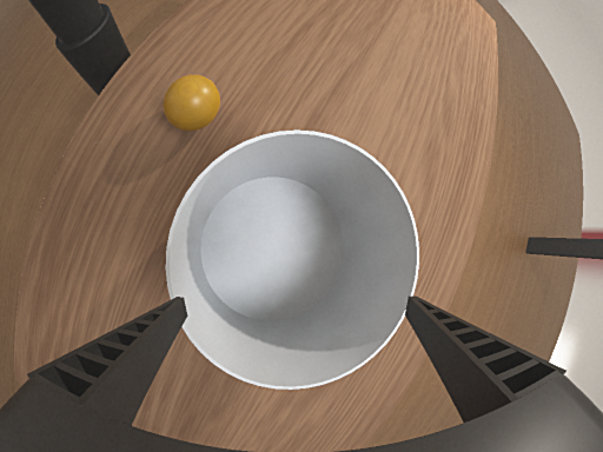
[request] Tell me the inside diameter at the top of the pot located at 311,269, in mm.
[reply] roughly 162 millimetres
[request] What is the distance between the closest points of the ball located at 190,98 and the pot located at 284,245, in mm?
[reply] roughly 62 millimetres
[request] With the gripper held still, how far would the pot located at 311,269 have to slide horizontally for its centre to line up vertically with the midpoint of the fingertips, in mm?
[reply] roughly 22 millimetres
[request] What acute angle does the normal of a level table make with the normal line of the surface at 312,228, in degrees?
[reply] roughly 0 deg
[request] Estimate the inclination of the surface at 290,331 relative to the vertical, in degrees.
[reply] roughly 3 deg
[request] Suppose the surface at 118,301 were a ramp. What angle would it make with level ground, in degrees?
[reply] roughly 0 deg
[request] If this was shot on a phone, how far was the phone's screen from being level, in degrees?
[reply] roughly 16 deg
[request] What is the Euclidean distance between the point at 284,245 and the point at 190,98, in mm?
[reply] roughly 169 millimetres
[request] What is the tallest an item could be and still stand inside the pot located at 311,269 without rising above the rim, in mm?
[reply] roughly 115 millimetres
